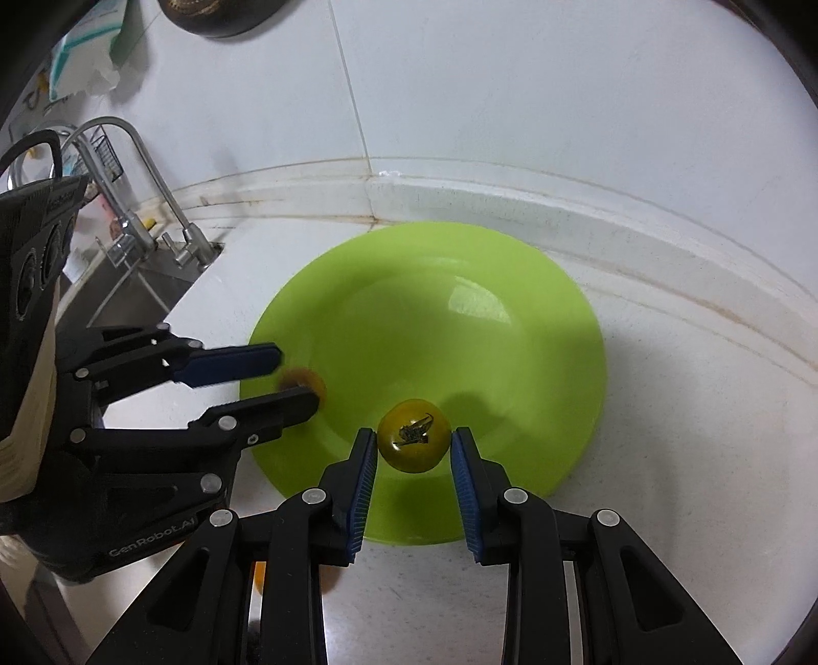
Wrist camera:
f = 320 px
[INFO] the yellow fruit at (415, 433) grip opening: 2.8 cm
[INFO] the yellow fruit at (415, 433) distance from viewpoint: 11.0 cm
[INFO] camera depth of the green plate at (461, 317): 19.7 cm
